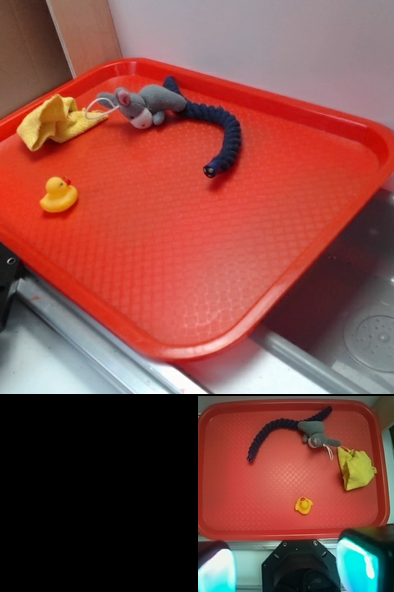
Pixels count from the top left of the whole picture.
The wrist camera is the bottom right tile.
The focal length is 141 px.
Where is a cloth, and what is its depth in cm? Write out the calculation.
Location: (355, 468)
Endpoints: (340, 469), (371, 462)
Size in the image = √((371 - 340)² + (469 - 462)²) = 32 px
Actual size ≈ 6.7 cm
Depth = focal length · actual size / size in the image = 141 · 6.7 / 32 = 29.5 cm
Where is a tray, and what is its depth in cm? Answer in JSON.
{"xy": [244, 511], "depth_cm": 28.2}
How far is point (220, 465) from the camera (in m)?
0.290
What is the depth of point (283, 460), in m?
0.292
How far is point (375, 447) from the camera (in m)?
0.287
